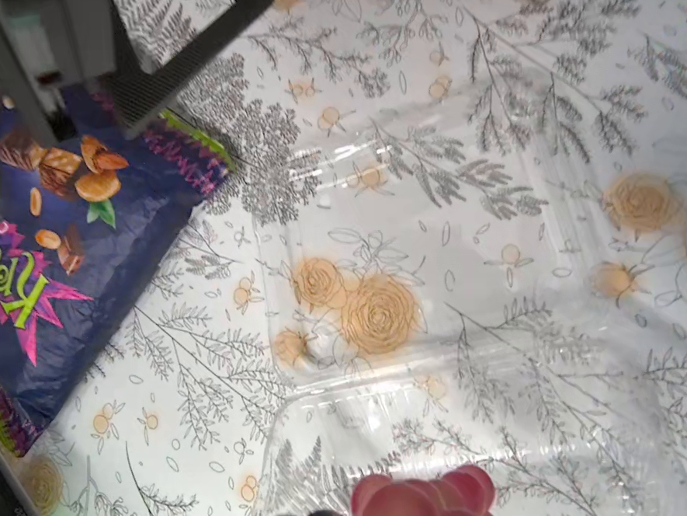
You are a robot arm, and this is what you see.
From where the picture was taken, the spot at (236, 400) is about 324 mm away.
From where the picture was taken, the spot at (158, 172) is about 328 mm away.
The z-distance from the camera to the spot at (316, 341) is 317 mm.
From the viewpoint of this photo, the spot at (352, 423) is 303 mm away.
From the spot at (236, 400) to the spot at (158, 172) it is 145 mm.
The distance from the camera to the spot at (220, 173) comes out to 334 mm.
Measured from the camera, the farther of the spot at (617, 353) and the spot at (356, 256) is the spot at (356, 256).
